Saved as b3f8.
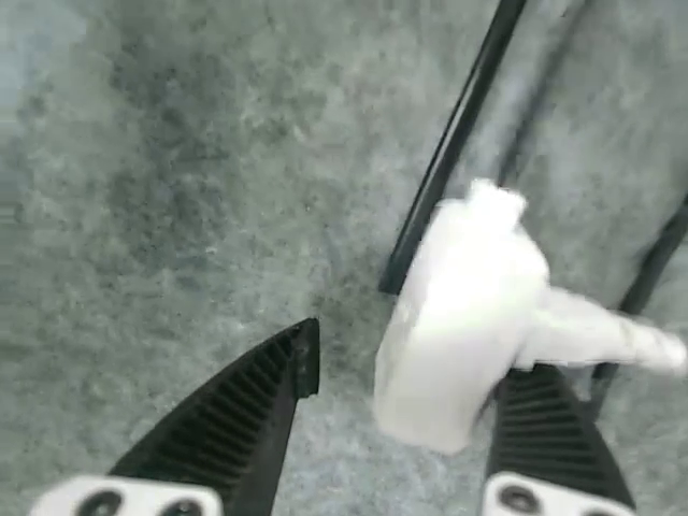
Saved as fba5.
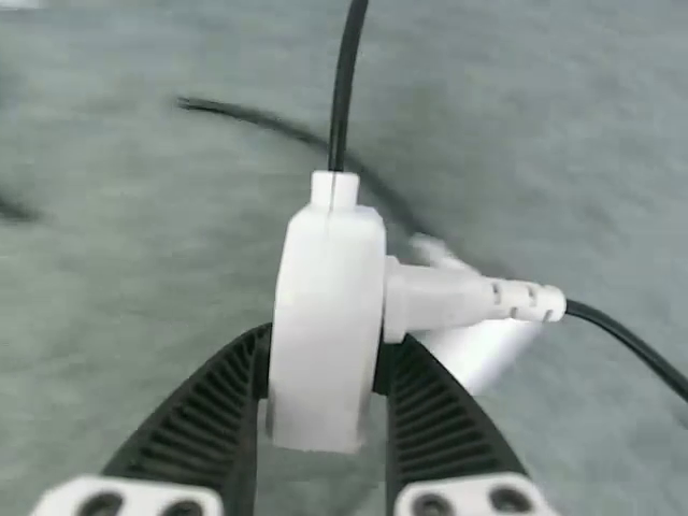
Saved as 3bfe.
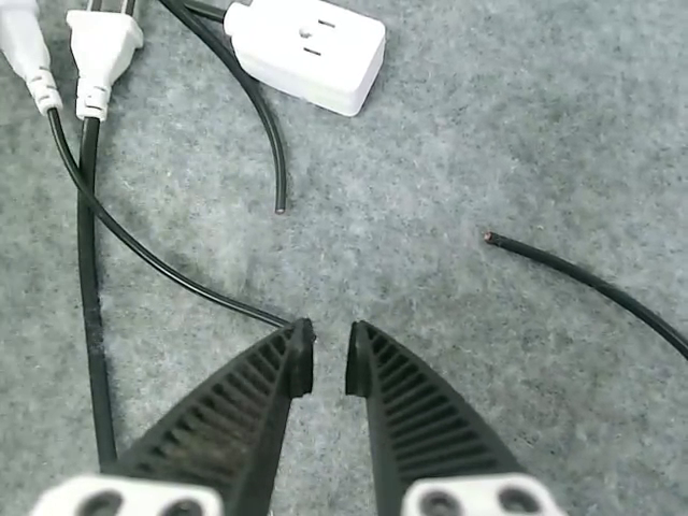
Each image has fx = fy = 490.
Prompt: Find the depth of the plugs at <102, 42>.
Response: 17.7 centimetres

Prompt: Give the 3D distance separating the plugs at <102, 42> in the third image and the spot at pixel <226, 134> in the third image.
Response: 5.4 centimetres

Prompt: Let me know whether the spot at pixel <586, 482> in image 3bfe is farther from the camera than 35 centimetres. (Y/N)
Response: N

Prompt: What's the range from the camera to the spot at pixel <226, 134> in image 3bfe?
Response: 18.3 centimetres

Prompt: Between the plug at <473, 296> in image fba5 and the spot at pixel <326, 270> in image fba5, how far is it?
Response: 4.2 centimetres

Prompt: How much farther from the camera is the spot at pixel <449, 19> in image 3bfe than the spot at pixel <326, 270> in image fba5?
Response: 8.5 centimetres

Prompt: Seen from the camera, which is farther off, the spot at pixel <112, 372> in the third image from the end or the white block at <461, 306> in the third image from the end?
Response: the spot at pixel <112, 372> in the third image from the end

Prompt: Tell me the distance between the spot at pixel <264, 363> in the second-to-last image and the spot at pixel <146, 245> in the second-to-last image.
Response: 11.0 centimetres

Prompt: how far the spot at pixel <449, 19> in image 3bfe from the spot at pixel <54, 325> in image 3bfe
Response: 18.6 centimetres

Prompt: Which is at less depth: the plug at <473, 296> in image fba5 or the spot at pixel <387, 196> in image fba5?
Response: the plug at <473, 296> in image fba5

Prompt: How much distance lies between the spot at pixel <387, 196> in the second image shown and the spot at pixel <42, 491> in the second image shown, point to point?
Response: 18.7 centimetres

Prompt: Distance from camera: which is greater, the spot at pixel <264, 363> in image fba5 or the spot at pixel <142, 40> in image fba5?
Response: the spot at pixel <142, 40> in image fba5

